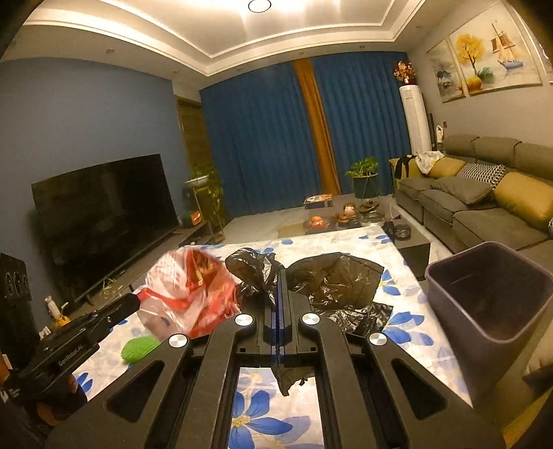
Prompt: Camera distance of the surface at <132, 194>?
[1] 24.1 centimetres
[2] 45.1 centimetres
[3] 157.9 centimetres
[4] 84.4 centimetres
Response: [3] 157.9 centimetres

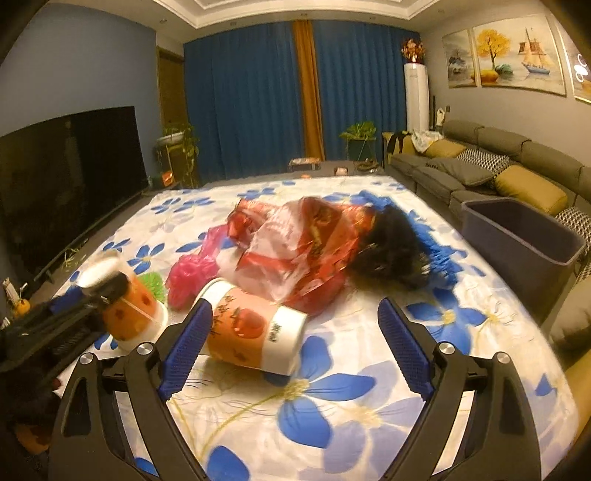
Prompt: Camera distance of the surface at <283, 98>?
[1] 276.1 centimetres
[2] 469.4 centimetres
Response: [1] 276.1 centimetres

